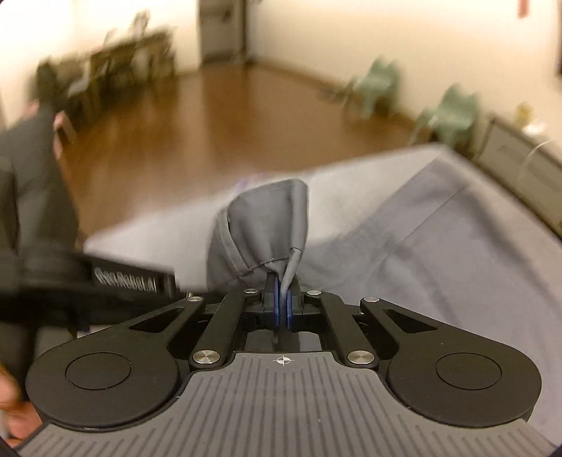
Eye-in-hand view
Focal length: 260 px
Prompt: What's the camera's distance to the spot at (208,55)?
Response: 3.70 m.

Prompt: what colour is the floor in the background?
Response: brown

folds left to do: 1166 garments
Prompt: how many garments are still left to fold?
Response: there are 1166 garments left to fold.

Prompt: How distant is the spot at (152,54) from the spot seen at (403,253)?
Response: 4.00 m.

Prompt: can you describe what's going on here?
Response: a black two-jawed gripper is pinching a fold of dark grey fabric, with more grey cloth spread out on a pale surface. behind it is a blurry room with a brown floor, pale green chairs and some furniture along the sides.

Prompt: Tell me the distance from the viewpoint to the spot seen at (403,253).
Response: 0.29 m.

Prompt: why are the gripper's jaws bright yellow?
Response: they're not, they're black

